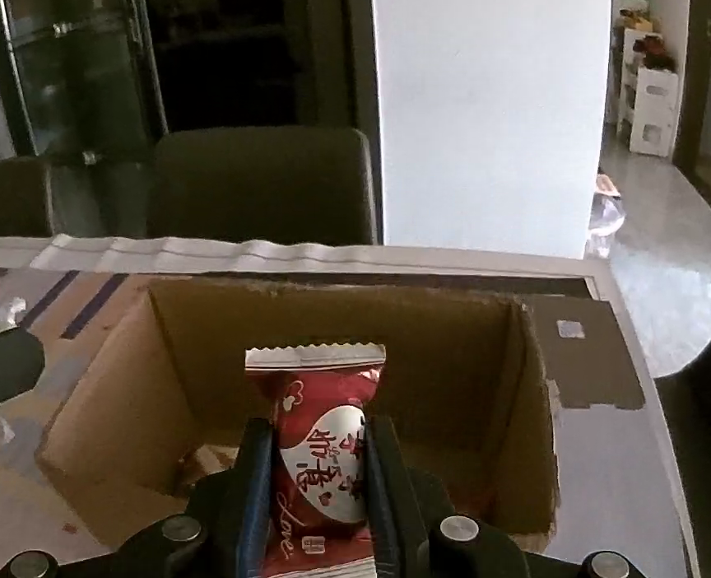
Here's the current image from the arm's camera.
How much distance lies between the surface at (52, 46) and the surface at (66, 114), point to point, in centimeters? Tell me briefly.
Answer:
roughly 28 centimeters
How much distance lies between the surface at (636, 181) and the surface at (33, 123), point to point, in centimeters? Tell me briefly.
Answer:
roughly 313 centimeters
How much distance lies between the surface at (302, 383) and the surface at (344, 398), point to point, in centimeters? Tell me briefly.
Answer:
roughly 1 centimeter
How far is the surface at (33, 123) beyond the surface at (302, 383) as seen from the camera, in centimeters? Tell me briefly.
Answer:
About 154 centimeters further away.
